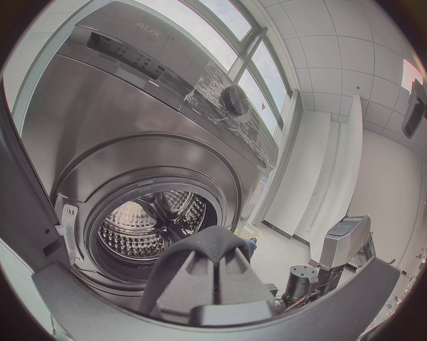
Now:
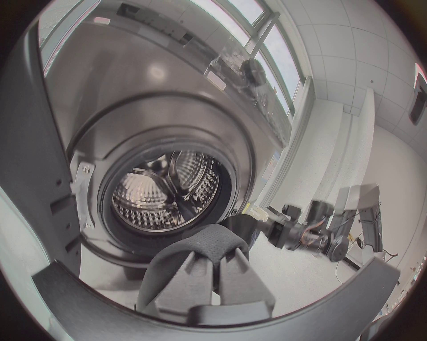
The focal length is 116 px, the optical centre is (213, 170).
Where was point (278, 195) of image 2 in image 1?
[272, 209]
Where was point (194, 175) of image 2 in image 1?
[181, 201]
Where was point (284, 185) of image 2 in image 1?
[277, 198]
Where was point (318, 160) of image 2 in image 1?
[308, 171]
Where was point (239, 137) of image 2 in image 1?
[222, 169]
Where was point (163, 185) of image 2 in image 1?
[151, 209]
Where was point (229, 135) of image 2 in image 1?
[211, 168]
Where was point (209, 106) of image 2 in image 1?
[188, 143]
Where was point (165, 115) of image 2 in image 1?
[141, 158]
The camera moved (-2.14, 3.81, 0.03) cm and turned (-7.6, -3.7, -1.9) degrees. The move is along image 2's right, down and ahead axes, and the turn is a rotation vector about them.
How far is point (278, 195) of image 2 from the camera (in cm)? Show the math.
In image 1: (272, 209)
Lens distortion: too large to triangulate
Estimated depth ≈ 215.1 cm
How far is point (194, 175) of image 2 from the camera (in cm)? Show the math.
In image 1: (181, 201)
Lens distortion: small
Corrected for the turn = (181, 201) rotated by (7.6, 3.7, 1.9) degrees = (189, 184)
Disparity in y = 184 − 175 = 9 px, too small to triangulate
Estimated depth ≈ 60.0 cm
